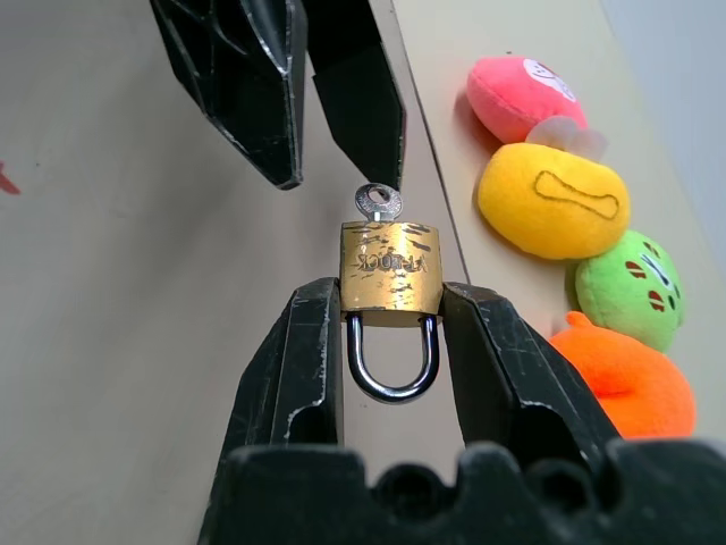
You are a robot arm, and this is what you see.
What distance is the key at pixel (379, 202) from the camera at? Use centimeters. Roughly 12.5 cm.
From where this photo was taken, how far away is the brass padlock at pixel (390, 282)? Use centimeters. It's 10.5 cm away.
depth check: the point at (20, 196) vs the point at (678, 387), which is farther That's the point at (678, 387).
What distance is the point at (604, 351) from the camera at? Use centimeters. I'd estimate 24.5 cm.
Check: the point at (91, 89) nearer than 10 cm to camera? Answer yes or no. no
Please report the distance between the lens and the point at (405, 225). Use centimeters. 11.1 cm or so.
Checking: how far is the brass padlock at pixel (390, 282) from the point at (405, 225)? Use centimeters. It's about 1.6 cm.
Please report the distance between the lens and the point at (549, 241). Use centimeters. About 28.2 cm from the camera.
